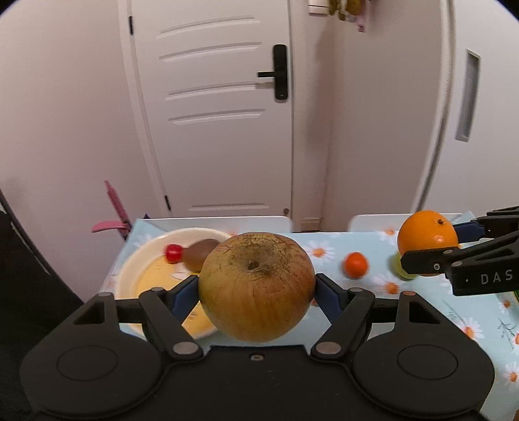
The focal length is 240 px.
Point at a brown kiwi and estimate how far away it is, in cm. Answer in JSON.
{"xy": [195, 255], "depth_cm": 34.5}
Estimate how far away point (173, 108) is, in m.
1.092
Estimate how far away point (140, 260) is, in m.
0.358
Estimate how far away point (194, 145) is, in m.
1.222
